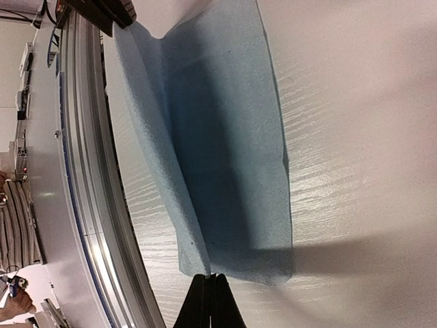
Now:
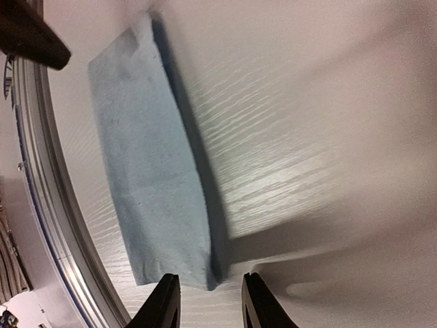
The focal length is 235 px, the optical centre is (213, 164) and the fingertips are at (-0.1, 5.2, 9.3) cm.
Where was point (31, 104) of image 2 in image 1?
[80, 69]
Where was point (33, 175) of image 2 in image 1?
[71, 146]
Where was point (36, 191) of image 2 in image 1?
[72, 163]
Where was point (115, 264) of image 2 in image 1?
[155, 248]
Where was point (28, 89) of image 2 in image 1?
[78, 55]
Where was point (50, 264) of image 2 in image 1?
[74, 240]
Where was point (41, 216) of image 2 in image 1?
[73, 189]
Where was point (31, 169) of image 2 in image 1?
[70, 138]
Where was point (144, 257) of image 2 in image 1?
[197, 242]
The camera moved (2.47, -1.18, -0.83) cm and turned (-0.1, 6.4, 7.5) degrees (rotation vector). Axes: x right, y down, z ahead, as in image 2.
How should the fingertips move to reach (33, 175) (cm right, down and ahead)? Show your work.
In image 1: (71, 146)
Lens distortion: too large to triangulate
Depth ≈ 20.9 cm
Right of the camera ≈ -20.2 cm
Down from the camera ≈ 1.3 cm
From the fingertips = (right, down, depth) - fingertips = (-20.2, 1.3, 20.9) - (-0.1, 5.2, 9.3) = (-20.1, -3.9, 11.6) cm
If I closed now, would that point be between the fingertips? no
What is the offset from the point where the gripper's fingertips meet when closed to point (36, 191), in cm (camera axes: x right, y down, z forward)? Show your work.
In image 1: (72, 163)
Lens distortion: too large to triangulate
Depth ≈ 20.7 cm
Right of the camera ≈ -19.5 cm
Down from the camera ≈ 3.0 cm
From the fingertips = (right, down, depth) - fingertips = (-19.5, 3.0, 20.7) - (-0.1, 5.2, 9.3) = (-19.4, -2.2, 11.4) cm
If I closed now, would that point be between the fingertips? no
